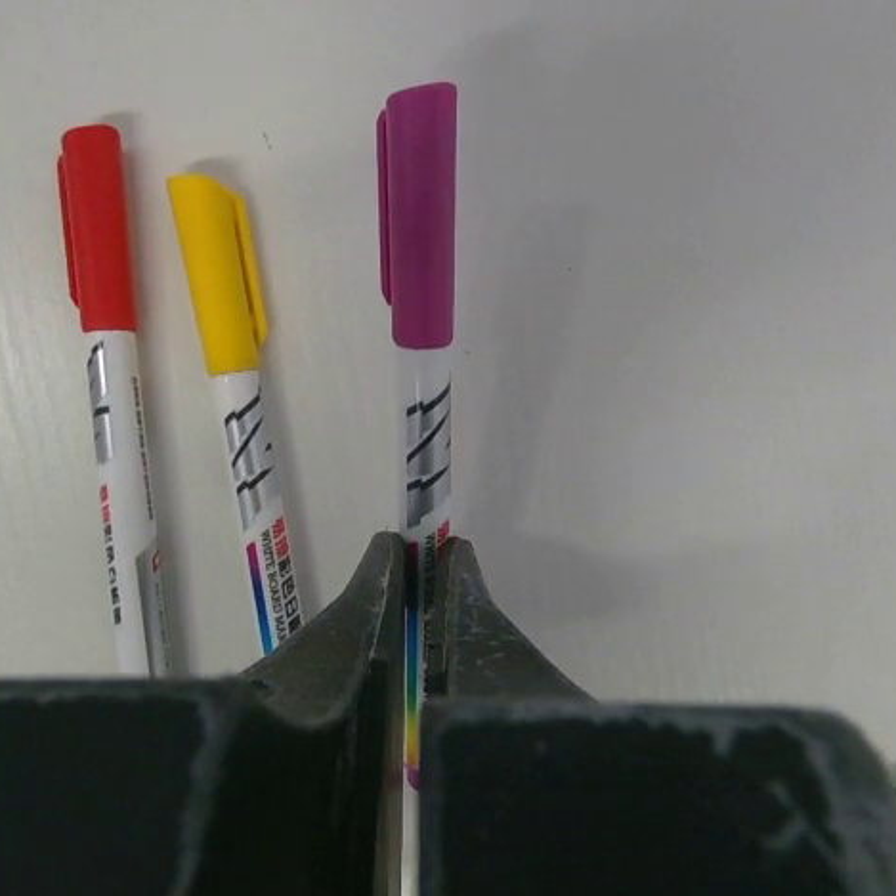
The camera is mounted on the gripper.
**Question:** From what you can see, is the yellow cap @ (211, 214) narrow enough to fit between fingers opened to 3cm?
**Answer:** yes

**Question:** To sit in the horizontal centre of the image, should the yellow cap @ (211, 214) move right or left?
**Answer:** right

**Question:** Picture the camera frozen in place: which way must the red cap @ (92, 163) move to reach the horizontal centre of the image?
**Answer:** right

